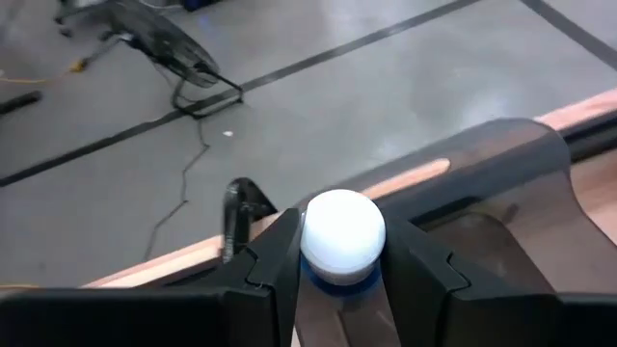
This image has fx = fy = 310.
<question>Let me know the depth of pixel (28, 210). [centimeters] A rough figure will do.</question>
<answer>~159 cm</answer>
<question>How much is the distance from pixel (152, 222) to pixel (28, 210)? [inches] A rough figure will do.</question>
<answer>~31 in</answer>
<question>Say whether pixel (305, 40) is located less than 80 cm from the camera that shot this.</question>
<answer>no</answer>
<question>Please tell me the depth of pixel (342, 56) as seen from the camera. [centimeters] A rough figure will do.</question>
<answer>~163 cm</answer>
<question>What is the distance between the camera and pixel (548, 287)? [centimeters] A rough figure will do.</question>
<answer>~16 cm</answer>
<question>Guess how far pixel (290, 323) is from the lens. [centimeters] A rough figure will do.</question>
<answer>~8 cm</answer>
